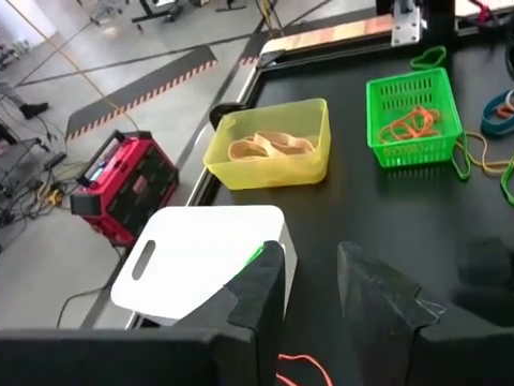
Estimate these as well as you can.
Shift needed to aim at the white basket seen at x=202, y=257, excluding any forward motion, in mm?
left: 120, then down: 193
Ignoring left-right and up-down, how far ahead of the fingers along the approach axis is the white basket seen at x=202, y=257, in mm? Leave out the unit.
332
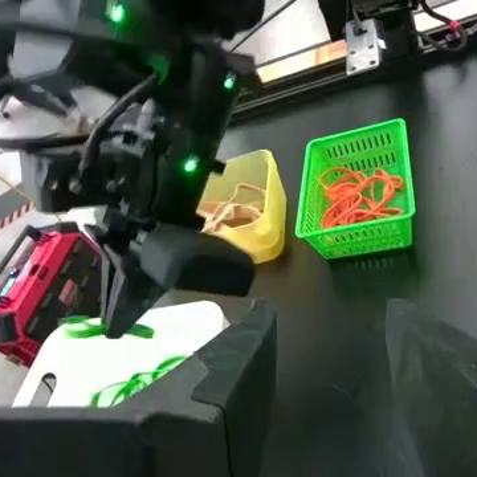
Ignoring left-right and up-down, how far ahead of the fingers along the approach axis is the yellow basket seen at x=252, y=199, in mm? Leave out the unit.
429
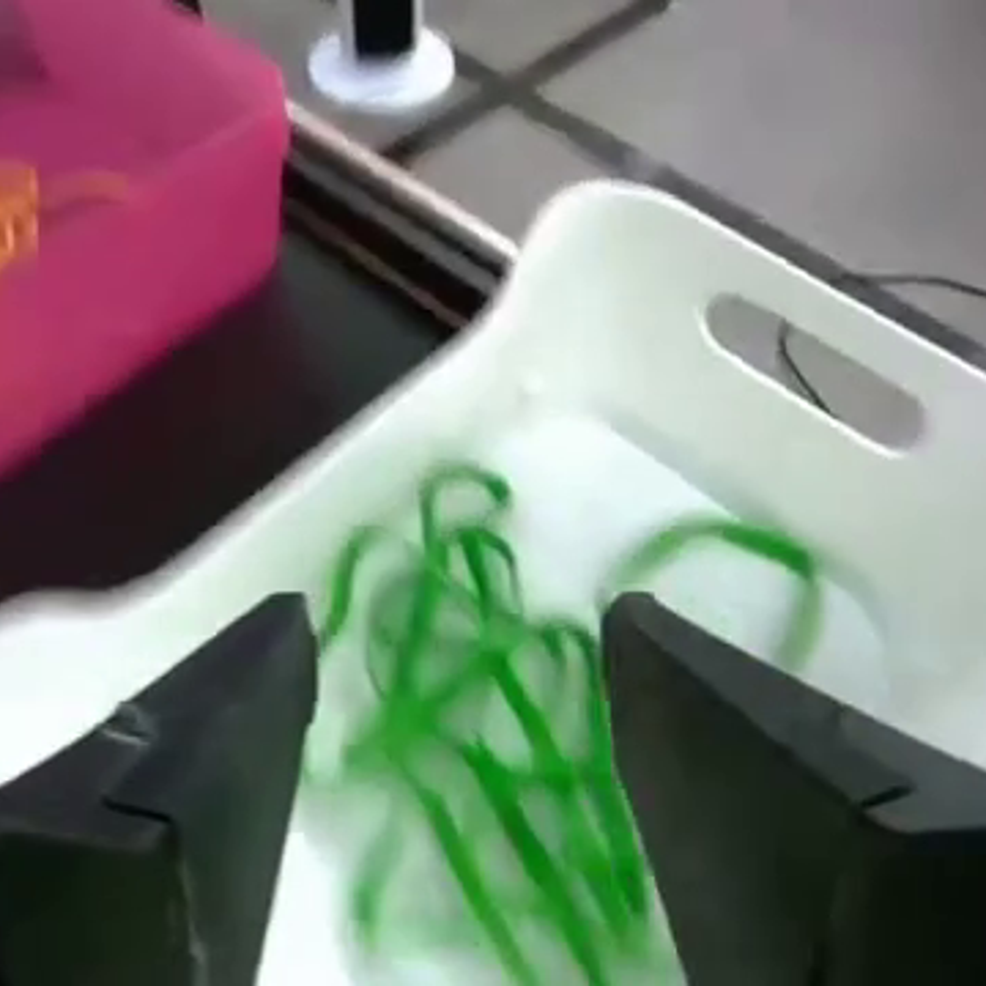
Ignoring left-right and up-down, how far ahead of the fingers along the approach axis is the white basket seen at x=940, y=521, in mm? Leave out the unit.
91
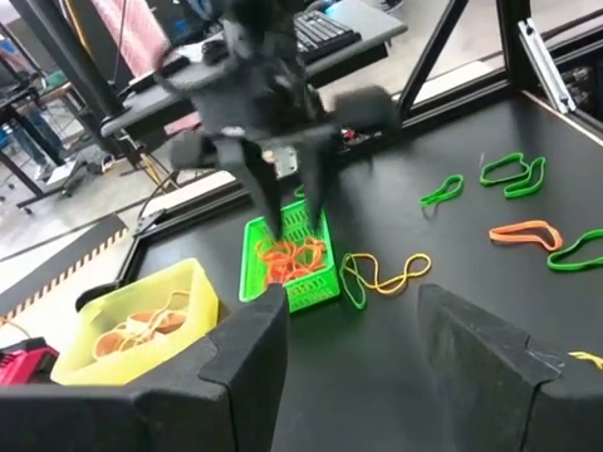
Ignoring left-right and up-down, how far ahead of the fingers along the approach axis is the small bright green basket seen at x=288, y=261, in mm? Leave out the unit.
389
